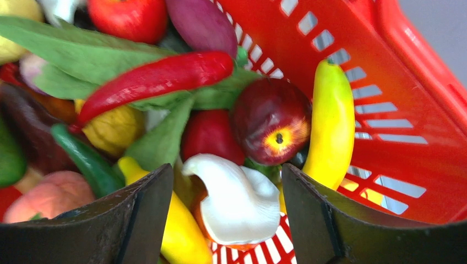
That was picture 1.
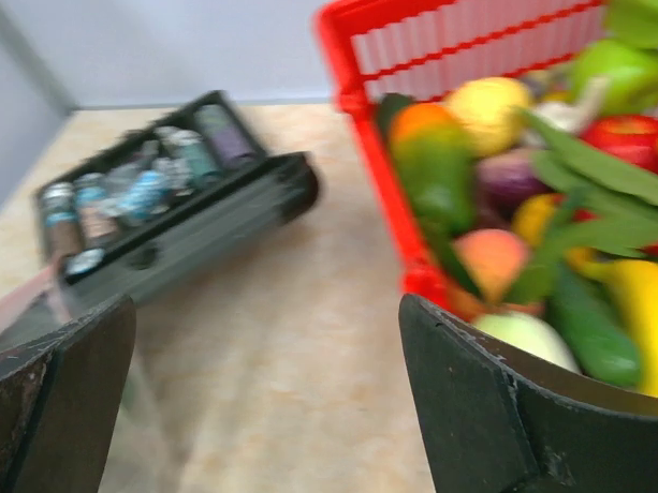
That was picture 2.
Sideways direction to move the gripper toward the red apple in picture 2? Right.
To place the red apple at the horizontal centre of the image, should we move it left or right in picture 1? Right.
